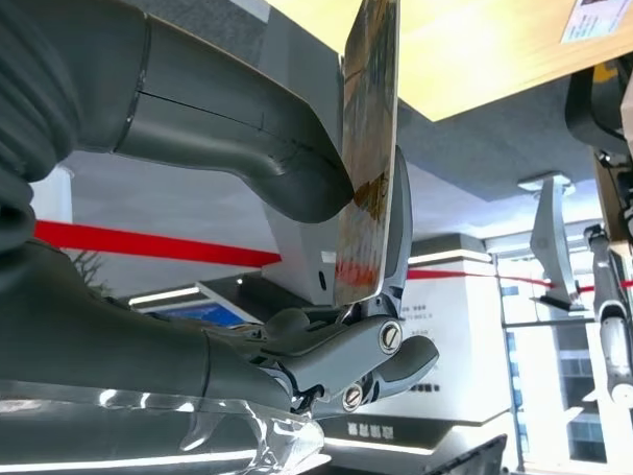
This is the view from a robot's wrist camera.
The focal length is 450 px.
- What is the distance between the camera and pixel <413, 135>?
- Pixel <413, 135> has a depth from the camera of 106 in.
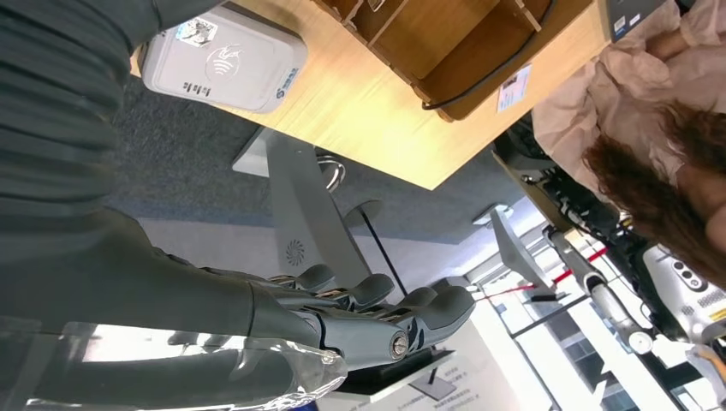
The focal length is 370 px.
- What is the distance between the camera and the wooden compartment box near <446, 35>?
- The wooden compartment box near <446, 35> has a depth from the camera of 13 in.
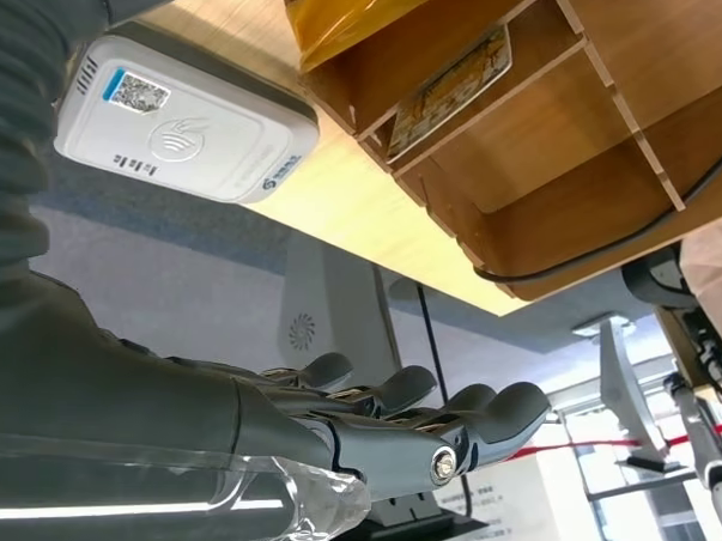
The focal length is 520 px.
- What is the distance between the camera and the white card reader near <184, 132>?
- The white card reader near <184, 132> has a depth from the camera of 11 in.
